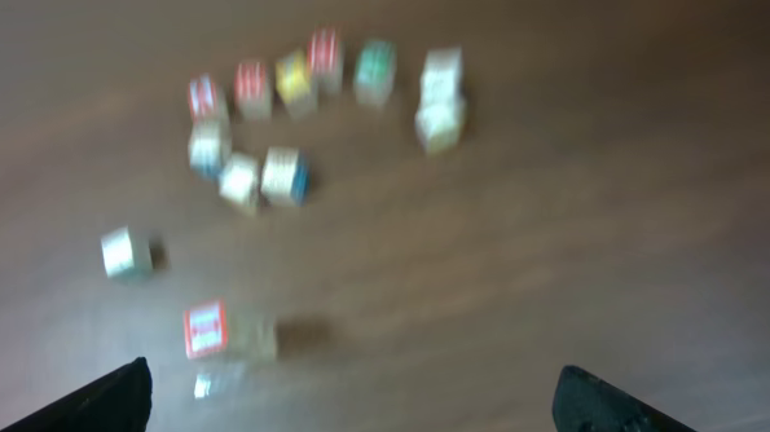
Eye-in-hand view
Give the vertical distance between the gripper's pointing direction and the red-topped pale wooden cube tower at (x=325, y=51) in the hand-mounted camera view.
up by 6.2 cm
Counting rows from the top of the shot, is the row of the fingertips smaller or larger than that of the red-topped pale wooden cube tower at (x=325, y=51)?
larger
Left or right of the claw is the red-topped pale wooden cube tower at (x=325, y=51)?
left
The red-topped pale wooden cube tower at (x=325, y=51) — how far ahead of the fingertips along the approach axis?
38.9 cm
